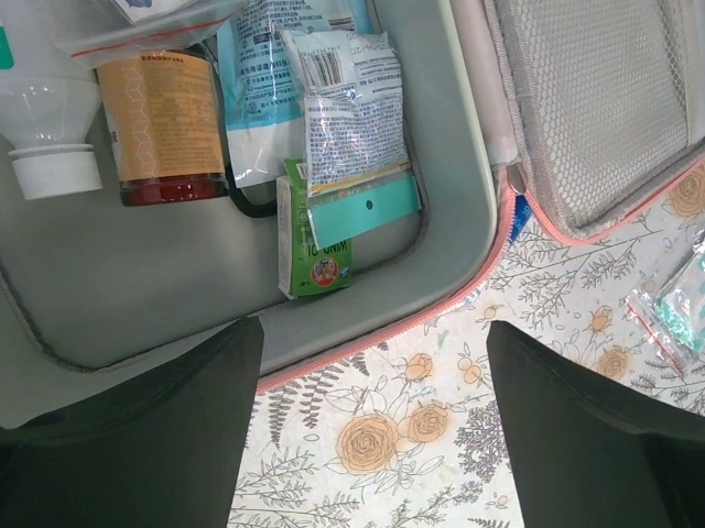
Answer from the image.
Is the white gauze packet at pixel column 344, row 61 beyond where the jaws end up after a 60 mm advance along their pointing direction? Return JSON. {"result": true}
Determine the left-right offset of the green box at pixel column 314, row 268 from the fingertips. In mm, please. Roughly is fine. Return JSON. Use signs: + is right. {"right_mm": -32}
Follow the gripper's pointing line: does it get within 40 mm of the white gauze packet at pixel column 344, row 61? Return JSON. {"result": true}
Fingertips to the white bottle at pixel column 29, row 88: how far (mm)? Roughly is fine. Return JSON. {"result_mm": 157}
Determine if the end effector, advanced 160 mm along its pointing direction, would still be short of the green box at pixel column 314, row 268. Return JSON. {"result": false}
